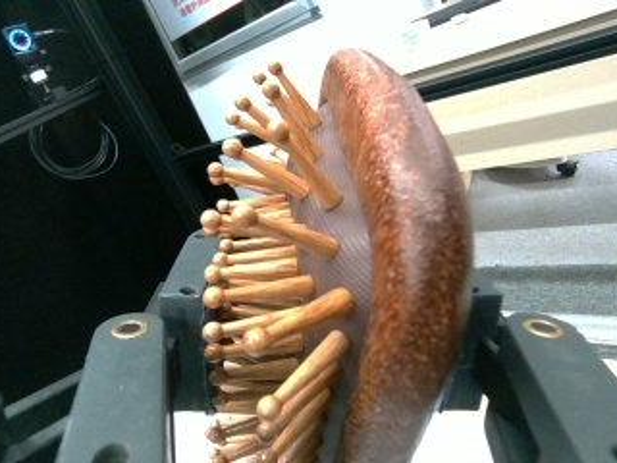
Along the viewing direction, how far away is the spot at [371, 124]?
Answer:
7.0 cm
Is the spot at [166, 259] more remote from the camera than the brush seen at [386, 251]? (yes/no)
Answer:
Yes
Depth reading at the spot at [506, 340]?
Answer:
7.7 cm
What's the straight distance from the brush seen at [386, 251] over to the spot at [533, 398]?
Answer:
3.2 cm
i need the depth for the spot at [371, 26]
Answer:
119.9 cm
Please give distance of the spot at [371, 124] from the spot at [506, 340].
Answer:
4.5 cm
